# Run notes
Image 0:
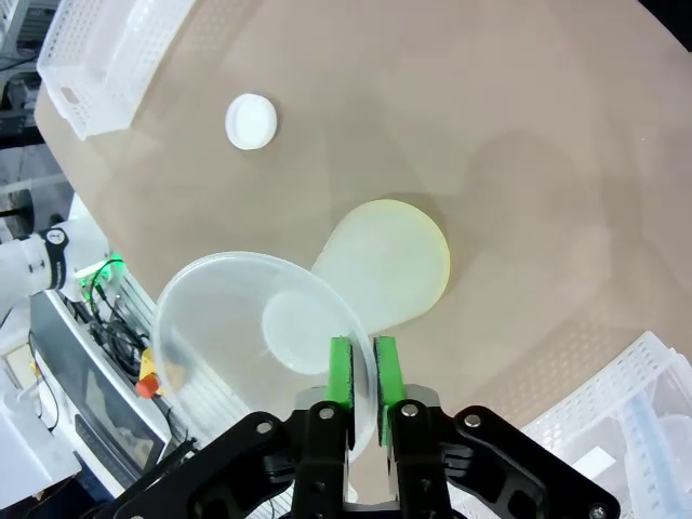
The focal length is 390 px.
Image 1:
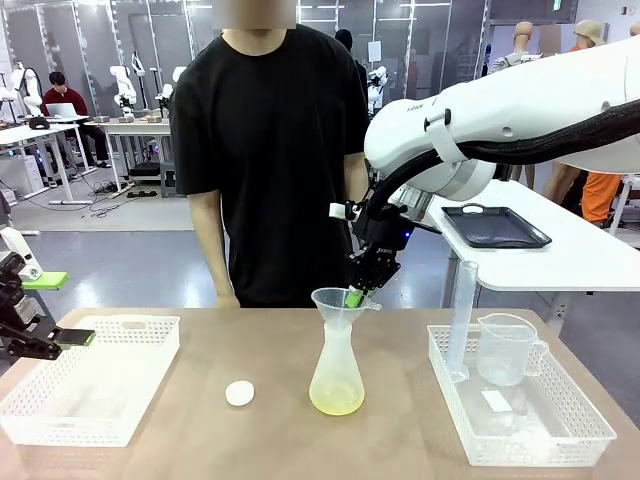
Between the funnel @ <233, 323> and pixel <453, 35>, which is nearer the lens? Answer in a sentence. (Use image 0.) Of pixel <453, 35> and the funnel @ <233, 323>, the shallower in depth is the funnel @ <233, 323>.
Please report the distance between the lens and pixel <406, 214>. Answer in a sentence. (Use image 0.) Pixel <406, 214> has a depth from the camera of 31.9 centimeters.
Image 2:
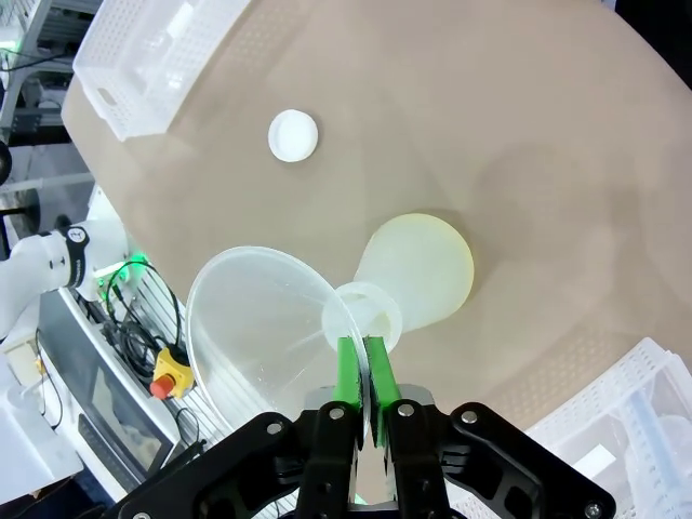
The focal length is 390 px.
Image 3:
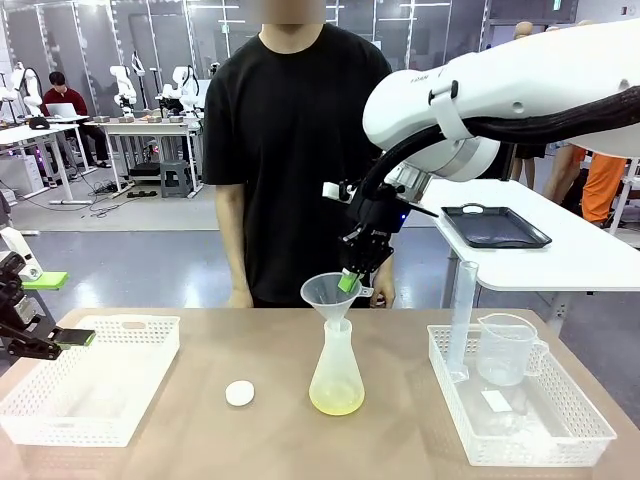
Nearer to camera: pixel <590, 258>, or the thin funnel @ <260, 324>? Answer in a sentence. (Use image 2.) Pixel <590, 258> and the thin funnel @ <260, 324> differ in depth, and the closer of them is the thin funnel @ <260, 324>.
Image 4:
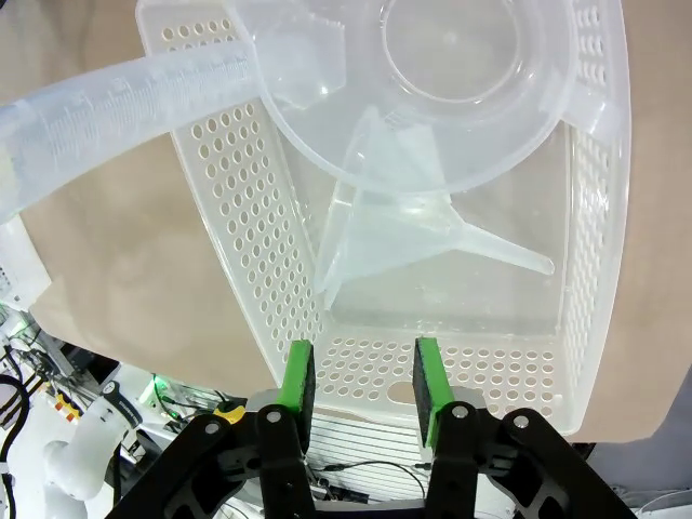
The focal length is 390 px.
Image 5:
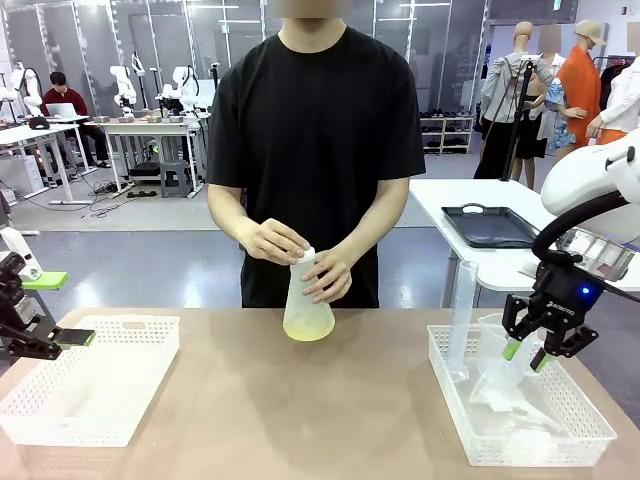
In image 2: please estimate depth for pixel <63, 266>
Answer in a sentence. The image puts pixel <63, 266> at a depth of 59.0 centimeters.
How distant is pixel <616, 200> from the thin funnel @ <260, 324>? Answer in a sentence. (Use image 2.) The Euclidean distance from the thin funnel @ <260, 324> to pixel <616, 200> measures 31.1 centimeters.
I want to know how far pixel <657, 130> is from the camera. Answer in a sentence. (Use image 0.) Pixel <657, 130> appears at a camera distance of 22.4 centimeters.
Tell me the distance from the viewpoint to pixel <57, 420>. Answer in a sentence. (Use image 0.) The camera depth at pixel <57, 420> is 96.5 centimeters.
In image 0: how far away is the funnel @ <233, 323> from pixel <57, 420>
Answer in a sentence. The actual distance between pixel <57, 420> and the funnel @ <233, 323> is close to 128.6 centimeters.
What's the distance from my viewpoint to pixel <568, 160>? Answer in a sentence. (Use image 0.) The distance from the camera to pixel <568, 160> is 26.2 centimeters.
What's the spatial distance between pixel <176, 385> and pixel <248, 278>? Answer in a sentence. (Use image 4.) Taking depth into account, pixel <176, 385> and pixel <248, 278> are 76.7 centimeters apart.
